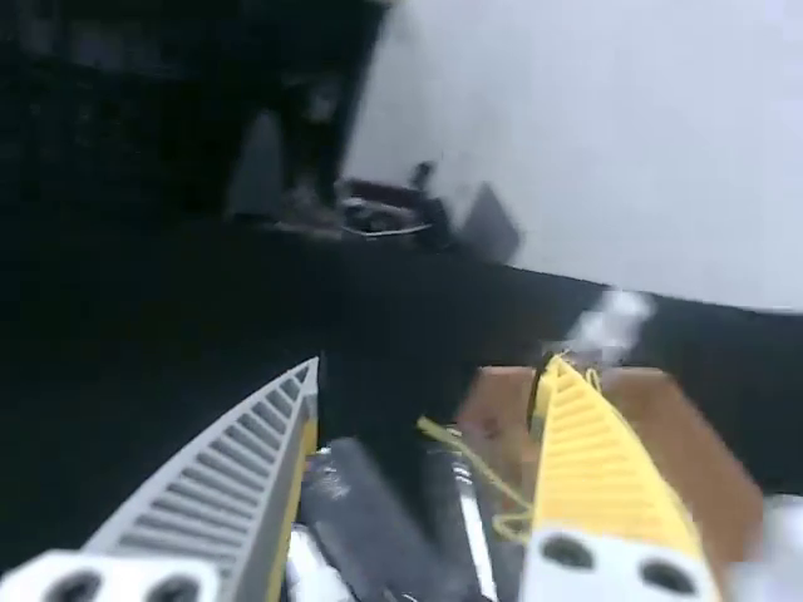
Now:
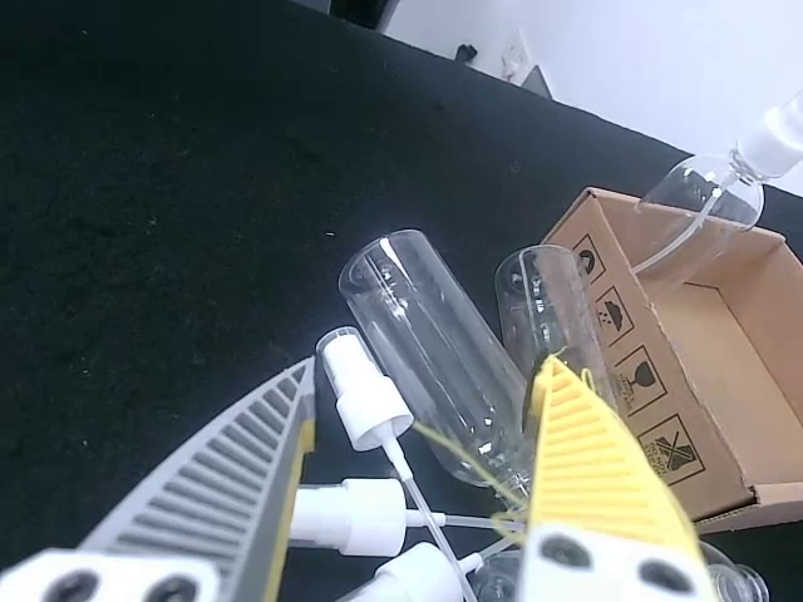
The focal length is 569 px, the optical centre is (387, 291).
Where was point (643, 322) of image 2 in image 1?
hidden
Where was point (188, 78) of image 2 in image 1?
[173, 317]
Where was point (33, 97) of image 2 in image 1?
[50, 360]
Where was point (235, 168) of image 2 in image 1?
[210, 393]
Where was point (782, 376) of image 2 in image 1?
[698, 513]
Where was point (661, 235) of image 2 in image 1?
hidden
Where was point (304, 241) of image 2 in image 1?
hidden
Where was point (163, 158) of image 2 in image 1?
[153, 396]
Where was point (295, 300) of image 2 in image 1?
hidden
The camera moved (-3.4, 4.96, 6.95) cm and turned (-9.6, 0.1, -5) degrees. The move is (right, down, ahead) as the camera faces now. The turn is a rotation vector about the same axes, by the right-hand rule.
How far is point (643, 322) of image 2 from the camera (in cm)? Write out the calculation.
Same point in image 1: hidden, so can't triangulate
Depth by eye ~ 24.9 cm
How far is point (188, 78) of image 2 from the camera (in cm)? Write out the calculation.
Same point in image 1: (173, 317)
Lens distortion: small
Corrected for the turn = (173, 317) rotated by (9.6, -0.1, 5) degrees = (173, 202)
Shift in y = 202 - 78 = 124 px
Pixels from centre = 202 - 291 = -89 px
Depth = (focal length * move down - pixels from centre * move ahead) / shift = (569 * 4.96 - (-89) * 6.95) / 124 = (2822.24 - (-618.55)) / 124 = 3440.79 / 124 = 27.7 cm
